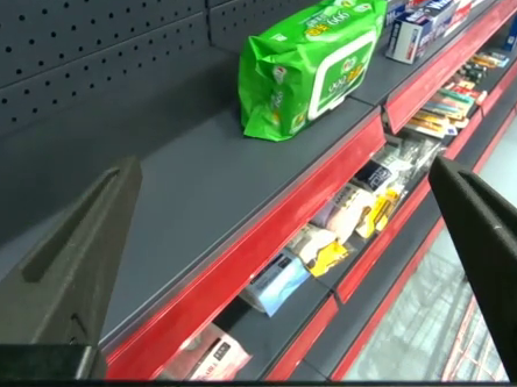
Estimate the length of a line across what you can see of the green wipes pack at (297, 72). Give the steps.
True size ≈ 18.6 cm
Edge pixels: (240, 102), (382, 29)
Size in pixels = √((382 − 240)² + (102 − 29)²) = 160 px
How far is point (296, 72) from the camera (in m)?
0.358
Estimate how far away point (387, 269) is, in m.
1.220
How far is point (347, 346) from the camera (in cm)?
105.8
